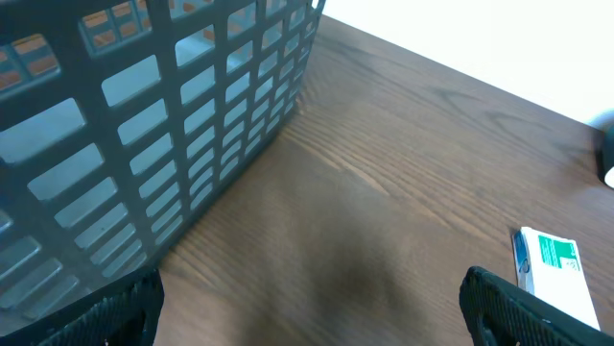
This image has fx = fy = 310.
Can you see whether the surface at (555,285) or the surface at (445,202) is farther from the camera? Tell me briefly.
Answer:
The surface at (445,202) is the more distant one.
Tell me how far into the scene the surface at (289,217) sits, measured from the camera. Tell me briefly.
Answer:
Looks like 315 mm.
Of the surface at (44,83) and the surface at (377,314), which sits deeper in the scene? Tell me briefly.
Answer:
The surface at (377,314) is further away.
Estimate the true distance between the surface at (445,202) and the surface at (562,270). Tell me briefly.
Answer:
It's about 122 mm.
